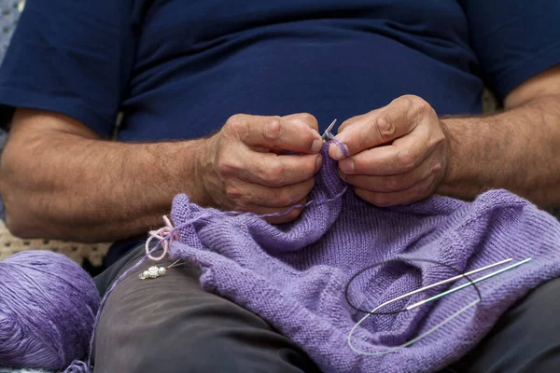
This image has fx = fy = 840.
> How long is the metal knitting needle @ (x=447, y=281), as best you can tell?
The actual length of the metal knitting needle @ (x=447, y=281) is close to 12.5 cm.
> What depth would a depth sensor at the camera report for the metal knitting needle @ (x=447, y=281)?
From where the picture was taken, the metal knitting needle @ (x=447, y=281) is about 74.3 cm away.
